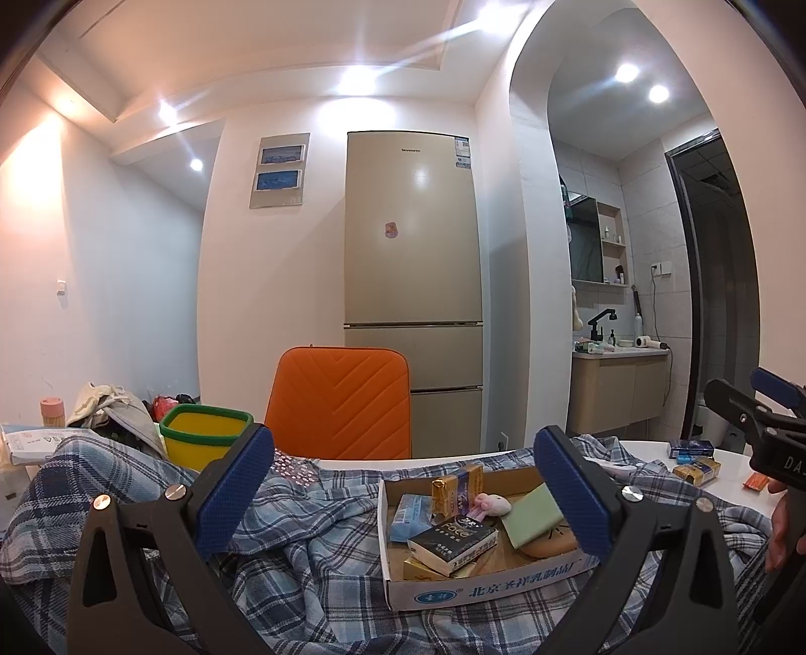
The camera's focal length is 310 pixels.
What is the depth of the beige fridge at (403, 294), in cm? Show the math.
Actual size ≈ 51.1 cm
Endpoints: (345, 294), (481, 294)
Apparent size = 481 - 345 = 136 px
Depth = focal length × actual size / apparent size = 310 × 51.1 / 136 = 116.5 cm
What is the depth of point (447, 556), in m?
0.193
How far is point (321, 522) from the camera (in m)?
0.280
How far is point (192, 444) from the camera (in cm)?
31.7
